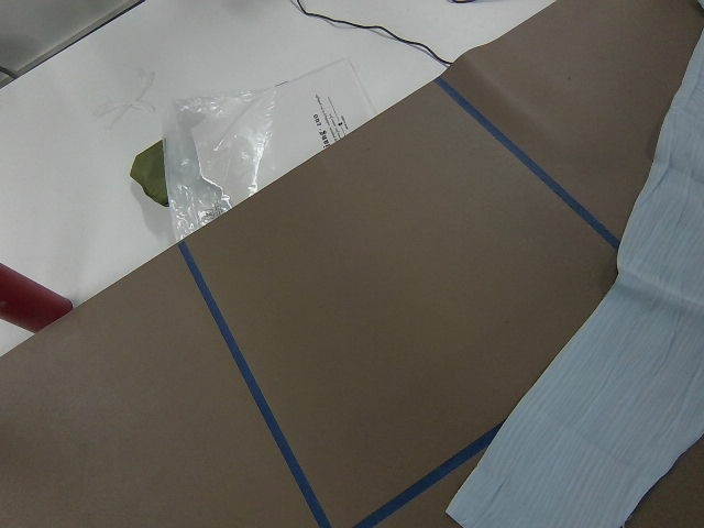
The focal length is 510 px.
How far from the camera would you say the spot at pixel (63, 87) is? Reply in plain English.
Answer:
The depth at the spot at pixel (63, 87) is 1.005 m.
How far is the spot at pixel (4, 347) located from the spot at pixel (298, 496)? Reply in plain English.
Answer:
The vector from the spot at pixel (4, 347) to the spot at pixel (298, 496) has a length of 0.517 m.
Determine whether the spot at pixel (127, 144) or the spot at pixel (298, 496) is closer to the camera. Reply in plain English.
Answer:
Of the spot at pixel (127, 144) and the spot at pixel (298, 496), the lower depth value goes to the spot at pixel (298, 496).
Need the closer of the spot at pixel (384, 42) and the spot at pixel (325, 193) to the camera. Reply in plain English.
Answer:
When the spot at pixel (384, 42) and the spot at pixel (325, 193) are compared by distance to the camera, the closer is the spot at pixel (325, 193).
